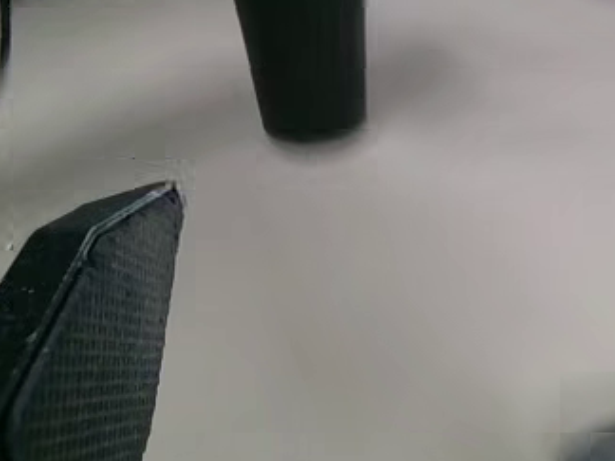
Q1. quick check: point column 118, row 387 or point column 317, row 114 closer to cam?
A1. point column 118, row 387

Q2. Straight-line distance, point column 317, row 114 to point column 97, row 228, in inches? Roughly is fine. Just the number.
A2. 13

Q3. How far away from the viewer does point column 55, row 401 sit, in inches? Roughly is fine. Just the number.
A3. 3

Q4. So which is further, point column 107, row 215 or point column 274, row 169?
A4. point column 274, row 169

